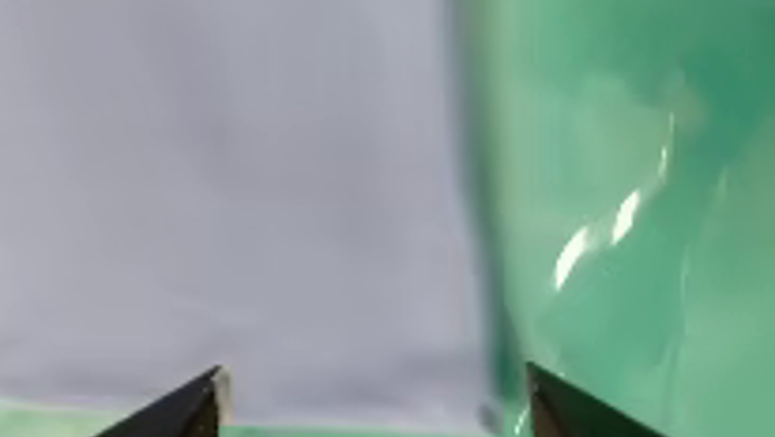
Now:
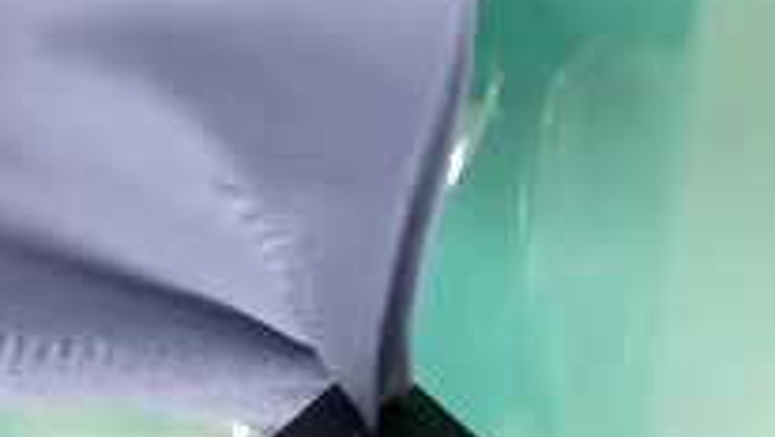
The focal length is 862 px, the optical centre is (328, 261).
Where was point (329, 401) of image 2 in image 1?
on the gripper
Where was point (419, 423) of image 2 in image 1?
on the gripper
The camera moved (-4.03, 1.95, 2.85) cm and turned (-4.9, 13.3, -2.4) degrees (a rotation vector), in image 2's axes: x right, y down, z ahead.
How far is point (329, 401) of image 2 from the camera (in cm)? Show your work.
Same point in image 1: it moves with the camera, so can't triangulate
Depth by eye ≈ 15.0 cm
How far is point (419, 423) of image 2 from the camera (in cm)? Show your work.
Same point in image 1: it moves with the camera, so can't triangulate
Depth by eye ≈ 13.8 cm
